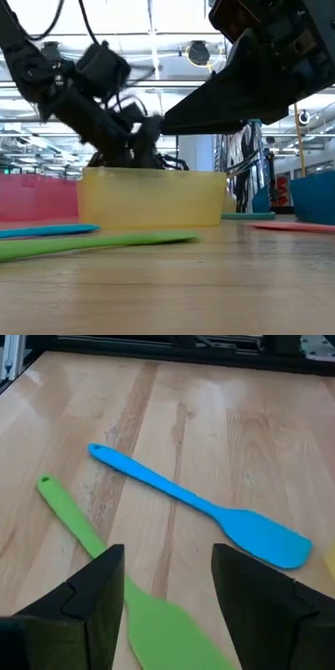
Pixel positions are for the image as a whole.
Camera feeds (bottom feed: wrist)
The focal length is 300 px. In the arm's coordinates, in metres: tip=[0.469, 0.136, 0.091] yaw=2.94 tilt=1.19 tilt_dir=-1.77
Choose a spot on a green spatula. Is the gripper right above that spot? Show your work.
Green spatula: at (83, 534)
Going straight down, the gripper lands at: (157, 653)
Error right in the image ≈ -0.050 m
Error up in the image ≈ 0.082 m
Image right, in the arm's axes = (cos(yaw), sin(yaw)) = (cos(2.94), sin(2.94)) = (-0.980, 0.200)
Image up, in the arm's axes = (-sin(yaw), cos(yaw)) = (-0.200, -0.980)
Move = error right × image right + error up × image up = -0.050 × (-0.980, 0.200) + 0.082 × (-0.200, -0.980) = (0.033, -0.090) m
New position = tip + move = (0.469, 0.136) + (0.033, -0.090) = (0.502, 0.046) m
Distance to move = √(0.033² + (-0.090)²) = 0.096 m
Lined up (within 0.02 m)? 0.096 ≥ 0.02, so no
